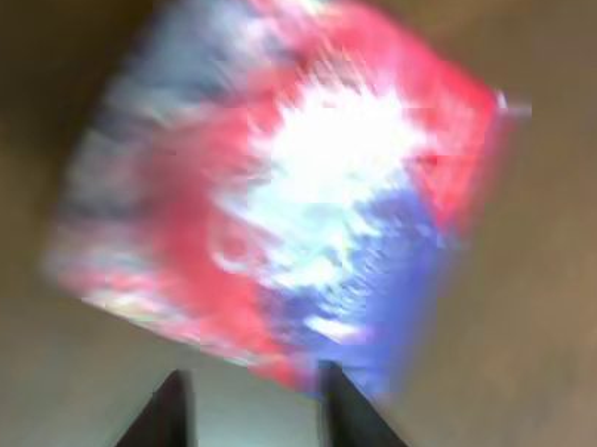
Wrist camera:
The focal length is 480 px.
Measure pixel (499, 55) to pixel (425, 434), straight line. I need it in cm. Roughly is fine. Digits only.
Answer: 19
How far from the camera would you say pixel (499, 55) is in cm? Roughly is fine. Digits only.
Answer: 25
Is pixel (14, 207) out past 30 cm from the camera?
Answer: no
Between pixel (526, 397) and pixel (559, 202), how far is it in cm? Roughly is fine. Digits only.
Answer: 10
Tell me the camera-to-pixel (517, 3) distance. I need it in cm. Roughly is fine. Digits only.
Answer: 25
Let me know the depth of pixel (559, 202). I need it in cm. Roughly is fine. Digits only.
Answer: 27
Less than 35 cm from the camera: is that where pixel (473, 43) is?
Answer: yes
